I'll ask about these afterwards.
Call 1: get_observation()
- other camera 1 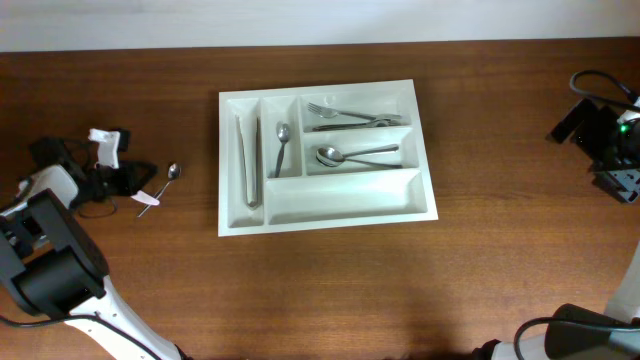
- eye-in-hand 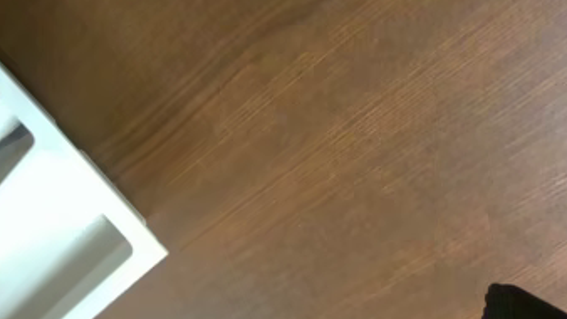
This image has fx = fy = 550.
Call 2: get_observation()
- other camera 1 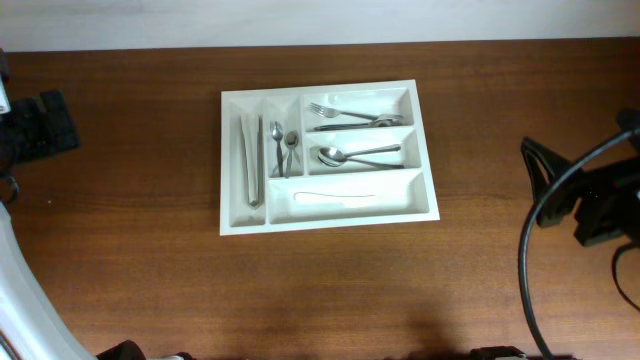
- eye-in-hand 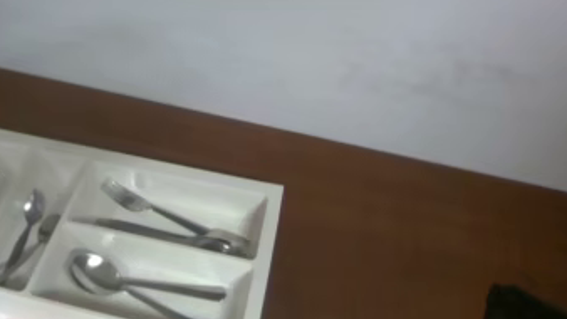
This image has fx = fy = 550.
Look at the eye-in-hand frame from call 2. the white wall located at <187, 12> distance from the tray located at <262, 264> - 34.6 cm.
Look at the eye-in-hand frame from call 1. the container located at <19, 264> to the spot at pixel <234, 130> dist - 22.1 cm.
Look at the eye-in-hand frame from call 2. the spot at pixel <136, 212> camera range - 72.2 cm.
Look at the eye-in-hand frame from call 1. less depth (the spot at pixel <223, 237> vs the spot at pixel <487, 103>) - The spot at pixel <487, 103>.
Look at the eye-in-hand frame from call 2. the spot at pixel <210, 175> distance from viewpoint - 72.2 cm.
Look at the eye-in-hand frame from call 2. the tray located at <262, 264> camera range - 64.9 cm.
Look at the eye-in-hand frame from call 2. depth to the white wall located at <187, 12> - 72.1 cm.
